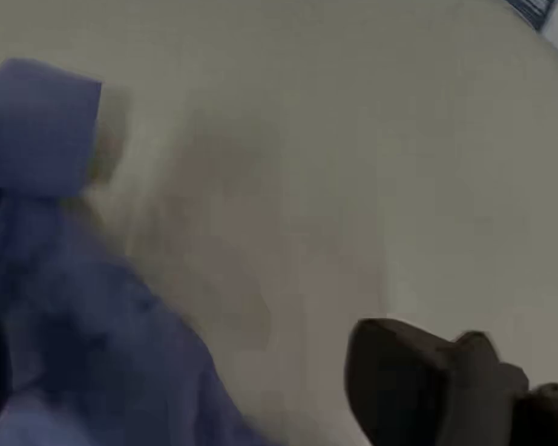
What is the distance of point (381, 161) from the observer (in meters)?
0.178

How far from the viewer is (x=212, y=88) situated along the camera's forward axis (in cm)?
16.1

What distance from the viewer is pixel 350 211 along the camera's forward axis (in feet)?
0.517

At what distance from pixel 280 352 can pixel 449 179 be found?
5.43 inches

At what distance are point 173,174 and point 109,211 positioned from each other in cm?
3.1

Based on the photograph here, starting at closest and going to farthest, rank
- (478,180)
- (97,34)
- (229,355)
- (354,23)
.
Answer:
(229,355) → (97,34) → (478,180) → (354,23)

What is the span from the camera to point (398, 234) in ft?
0.532

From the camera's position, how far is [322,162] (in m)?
0.164

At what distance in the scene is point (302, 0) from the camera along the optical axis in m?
0.224

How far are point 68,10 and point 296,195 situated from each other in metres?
0.177

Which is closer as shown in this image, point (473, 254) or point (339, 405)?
point (339, 405)

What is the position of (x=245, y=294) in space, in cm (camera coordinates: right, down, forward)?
(-1.2, 2.7, 12.7)

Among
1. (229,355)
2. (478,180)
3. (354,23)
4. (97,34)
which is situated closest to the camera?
(229,355)

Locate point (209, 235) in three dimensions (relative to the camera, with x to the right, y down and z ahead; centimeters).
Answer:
(-2.6, 0.5, 13.1)

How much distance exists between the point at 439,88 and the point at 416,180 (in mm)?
97

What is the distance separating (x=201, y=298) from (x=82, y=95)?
0.348ft

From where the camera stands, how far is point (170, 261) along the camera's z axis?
0.122 m

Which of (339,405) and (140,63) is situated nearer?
(339,405)

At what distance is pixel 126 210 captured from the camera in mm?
123

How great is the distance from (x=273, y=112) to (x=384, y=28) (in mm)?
153

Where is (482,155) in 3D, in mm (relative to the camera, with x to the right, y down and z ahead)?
(142, -38, 213)

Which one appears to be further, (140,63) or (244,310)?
(140,63)

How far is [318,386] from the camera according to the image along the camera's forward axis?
4.88 inches
